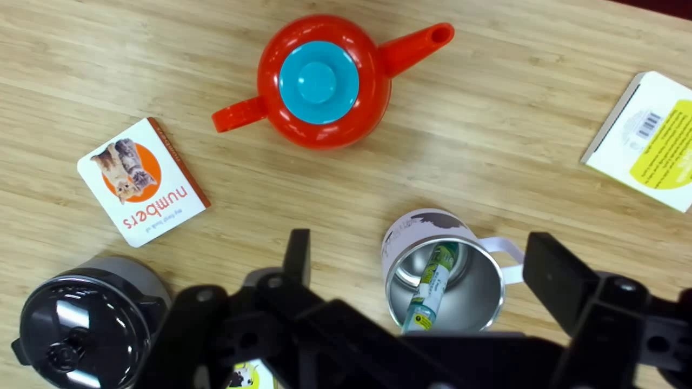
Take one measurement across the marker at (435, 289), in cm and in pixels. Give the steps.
Real span ≈ 2.2 cm
Edges: (419, 284), (444, 293)
Apparent span = sqrt((444 - 419)^2 + (293 - 284)^2) = 27 px
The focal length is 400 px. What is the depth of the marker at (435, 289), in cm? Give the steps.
Depth = focal length * real span / apparent span = 400 * 2.2 / 27 = 32.6 cm
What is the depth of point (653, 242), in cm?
37.9
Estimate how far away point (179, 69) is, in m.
0.368
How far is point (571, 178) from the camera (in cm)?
37.0
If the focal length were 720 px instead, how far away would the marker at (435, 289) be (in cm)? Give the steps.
Depth = focal length * real span / apparent span = 720 * 2.2 / 27 = 58.7 cm
